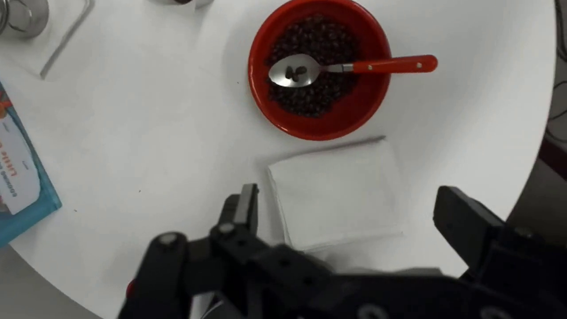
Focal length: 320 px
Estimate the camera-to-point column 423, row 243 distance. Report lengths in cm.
48.6 centimeters
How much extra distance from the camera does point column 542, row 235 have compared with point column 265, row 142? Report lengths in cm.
78.2 centimeters
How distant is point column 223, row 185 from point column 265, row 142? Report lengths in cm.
9.7 centimeters
